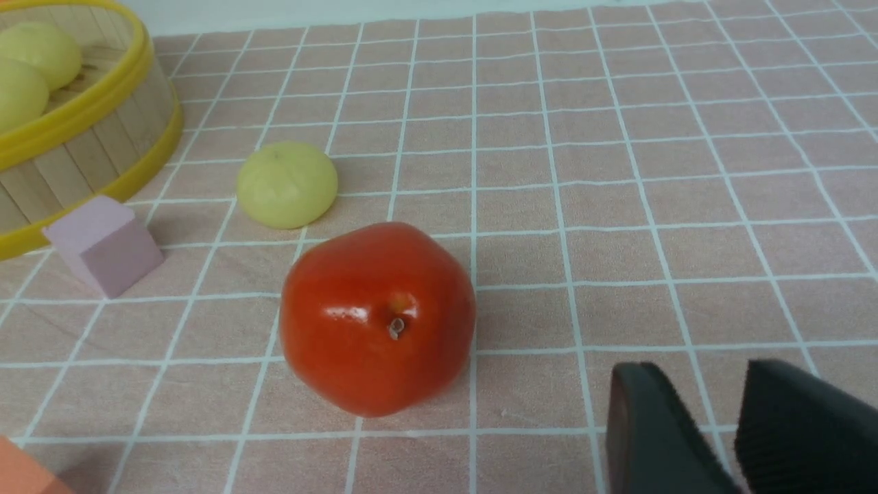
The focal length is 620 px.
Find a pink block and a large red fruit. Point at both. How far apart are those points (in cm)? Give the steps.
Pink block: at (101, 241), depth ≈ 30.9 cm
Large red fruit: at (379, 296), depth ≈ 22.0 cm
Offset in the image plane ≈ 14.9 cm
Depth offset = 30.9 − 22.0 = 8.9 cm
Straight-line distance = √(offset in the image plane² + depth offset²) = √(14.9² + 8.9²) = 17.4 cm
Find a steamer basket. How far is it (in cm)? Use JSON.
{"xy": [96, 148], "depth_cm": 36.1}
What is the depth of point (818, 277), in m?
0.306
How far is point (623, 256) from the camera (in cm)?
32.5
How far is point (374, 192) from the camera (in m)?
0.378
